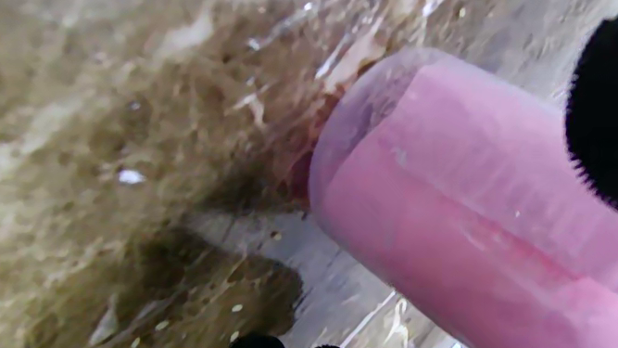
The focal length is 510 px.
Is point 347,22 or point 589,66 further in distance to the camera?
point 347,22

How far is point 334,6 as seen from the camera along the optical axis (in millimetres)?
107

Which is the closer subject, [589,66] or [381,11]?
[589,66]

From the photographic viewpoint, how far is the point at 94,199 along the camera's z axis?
3.65 inches

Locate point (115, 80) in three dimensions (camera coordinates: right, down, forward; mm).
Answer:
(-29, -14, 85)

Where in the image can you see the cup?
[487,246]

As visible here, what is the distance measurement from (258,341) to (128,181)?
0.221ft

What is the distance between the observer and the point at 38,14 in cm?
7.5

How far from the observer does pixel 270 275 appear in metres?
0.141

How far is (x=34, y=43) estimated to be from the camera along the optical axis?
0.248ft

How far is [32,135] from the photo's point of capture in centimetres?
8.1

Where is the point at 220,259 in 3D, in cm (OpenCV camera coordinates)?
(-2.0, 2.0, 12.3)

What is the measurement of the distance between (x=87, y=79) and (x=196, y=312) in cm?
6.5

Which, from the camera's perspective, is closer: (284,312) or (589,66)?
(589,66)

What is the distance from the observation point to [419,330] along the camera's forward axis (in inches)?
11.16

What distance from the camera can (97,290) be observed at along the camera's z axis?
0.338 feet

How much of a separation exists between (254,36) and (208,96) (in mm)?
14
